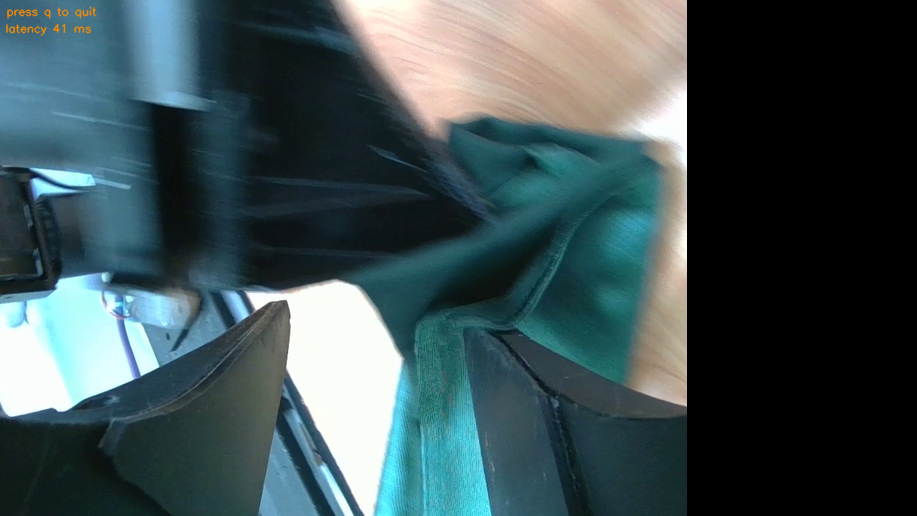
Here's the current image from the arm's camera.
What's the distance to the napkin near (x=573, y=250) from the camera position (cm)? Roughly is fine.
14
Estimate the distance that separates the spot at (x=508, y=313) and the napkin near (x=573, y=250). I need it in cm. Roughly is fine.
3
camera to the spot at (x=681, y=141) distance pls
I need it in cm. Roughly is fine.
12
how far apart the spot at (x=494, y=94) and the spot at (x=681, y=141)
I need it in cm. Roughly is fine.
6
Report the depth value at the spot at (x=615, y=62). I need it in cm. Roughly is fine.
13
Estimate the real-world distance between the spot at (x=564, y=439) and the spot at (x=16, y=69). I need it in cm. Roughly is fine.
11
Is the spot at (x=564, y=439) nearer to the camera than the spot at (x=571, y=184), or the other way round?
spot at (x=564, y=439)
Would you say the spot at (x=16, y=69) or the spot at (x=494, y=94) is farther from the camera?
spot at (x=494, y=94)
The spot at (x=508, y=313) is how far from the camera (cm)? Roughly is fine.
15
